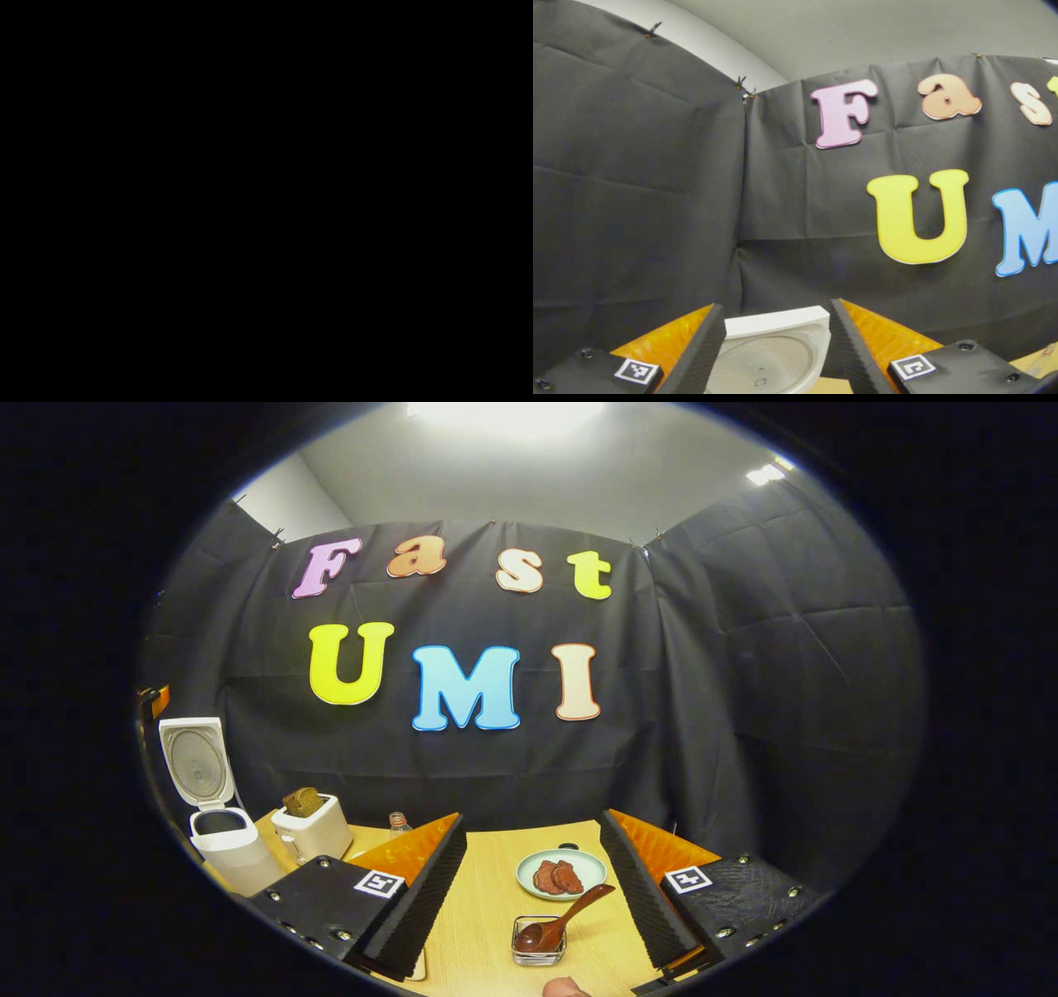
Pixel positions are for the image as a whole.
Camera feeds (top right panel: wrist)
* **the point at (623, 336) camera depth:** 49.3 cm
* **true distance the point at (675, 159) to the point at (632, 233):** 34.8 cm
* **depth of the point at (971, 204):** 65.8 cm
